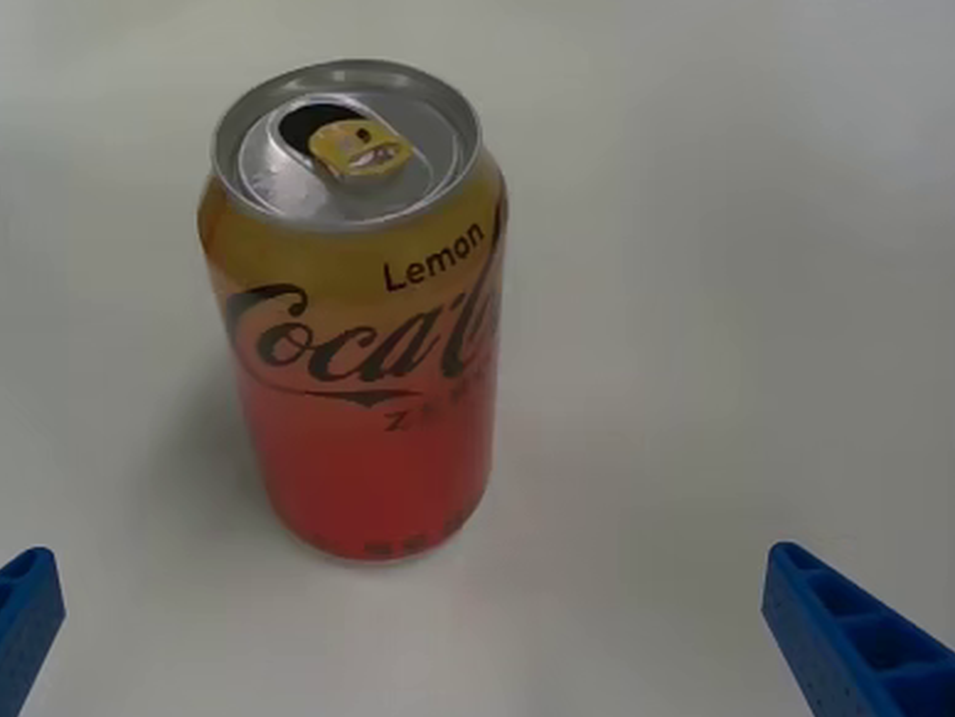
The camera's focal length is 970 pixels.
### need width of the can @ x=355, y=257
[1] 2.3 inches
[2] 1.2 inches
1

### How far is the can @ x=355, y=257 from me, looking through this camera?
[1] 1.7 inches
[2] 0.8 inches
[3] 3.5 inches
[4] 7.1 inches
4

